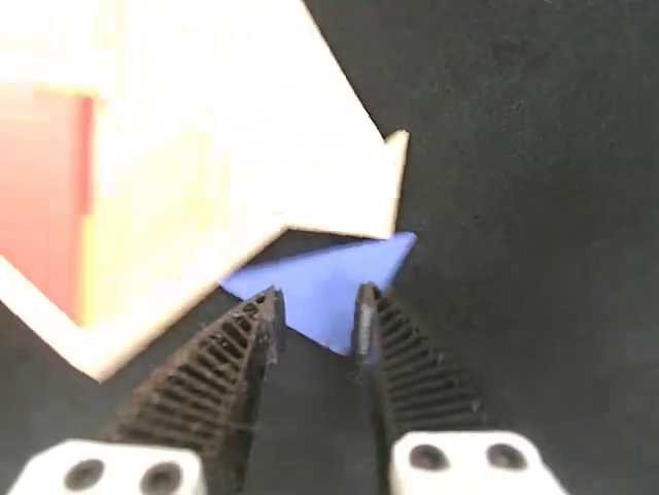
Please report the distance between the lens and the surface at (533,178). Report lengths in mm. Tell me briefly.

In this image, the depth of the surface at (533,178) is roughly 172 millimetres.

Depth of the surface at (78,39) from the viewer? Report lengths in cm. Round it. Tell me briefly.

The camera is separated from the surface at (78,39) by 13 centimetres.

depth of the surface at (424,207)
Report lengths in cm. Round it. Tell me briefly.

In camera coordinates, the surface at (424,207) has a depth of 17 centimetres.

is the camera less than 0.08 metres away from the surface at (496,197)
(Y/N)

N

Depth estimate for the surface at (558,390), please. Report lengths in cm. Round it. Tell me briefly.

The z-distance from the camera to the surface at (558,390) is 20 centimetres.

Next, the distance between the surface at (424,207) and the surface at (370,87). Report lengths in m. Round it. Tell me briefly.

Straight-line distance, the surface at (424,207) to the surface at (370,87): 0.05 metres.

